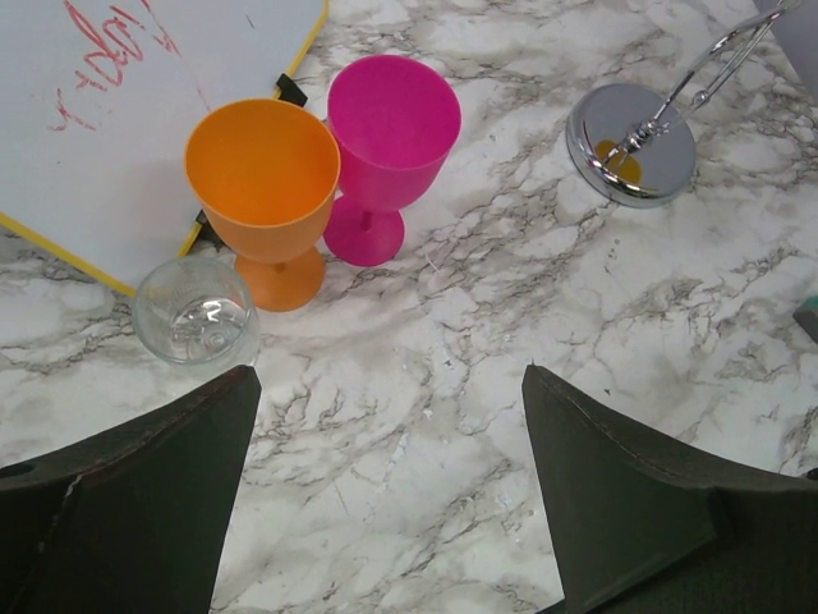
<question>In the real world, how wide is the orange goblet at (262,159) in centimetres? Reply in plain English.</question>
<answer>A grasp on the orange goblet at (262,159) requires a jaw opening of about 8.0 cm.</answer>
<question>please estimate depth for the orange goblet at (262,159)
Use centimetres. Reply in plain English.</question>
<answer>The distance between the lens and the orange goblet at (262,159) is 32.3 cm.</answer>
